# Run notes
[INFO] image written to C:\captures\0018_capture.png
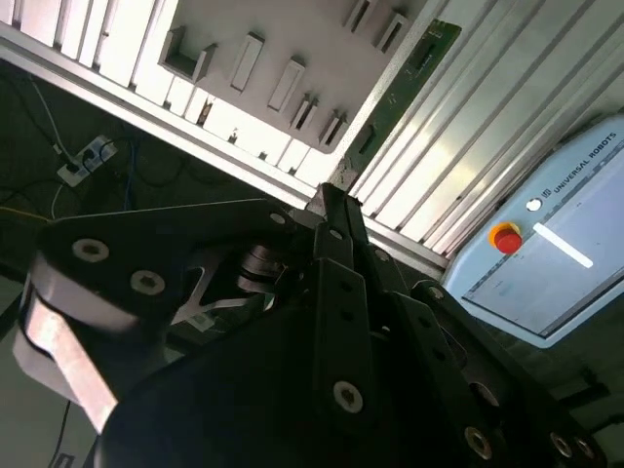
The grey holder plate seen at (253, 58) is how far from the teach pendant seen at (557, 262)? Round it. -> 45 cm
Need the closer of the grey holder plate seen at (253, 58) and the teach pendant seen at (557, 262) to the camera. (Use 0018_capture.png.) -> the grey holder plate
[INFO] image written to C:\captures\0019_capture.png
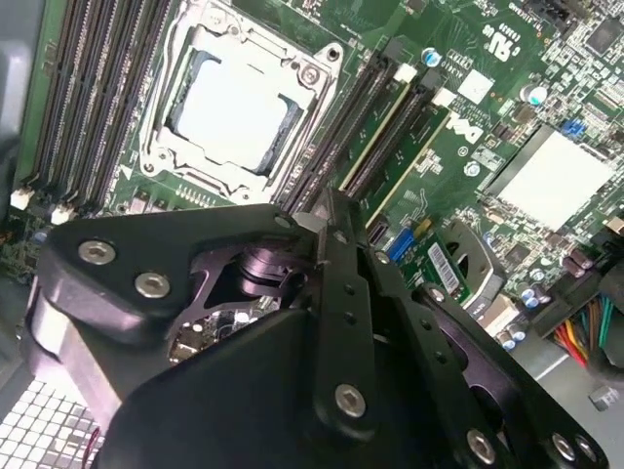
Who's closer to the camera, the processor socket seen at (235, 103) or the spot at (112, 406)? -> the spot at (112, 406)
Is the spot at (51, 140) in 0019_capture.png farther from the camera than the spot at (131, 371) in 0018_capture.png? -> yep
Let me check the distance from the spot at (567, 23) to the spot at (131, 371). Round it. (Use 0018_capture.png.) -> 48 cm
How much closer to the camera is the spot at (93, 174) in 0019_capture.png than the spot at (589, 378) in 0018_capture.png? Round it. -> 177 cm
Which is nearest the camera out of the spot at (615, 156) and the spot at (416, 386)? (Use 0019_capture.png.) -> the spot at (416, 386)
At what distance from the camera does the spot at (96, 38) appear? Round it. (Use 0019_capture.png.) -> 17 cm
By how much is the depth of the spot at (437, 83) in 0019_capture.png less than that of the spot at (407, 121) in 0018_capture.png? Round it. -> 27 cm
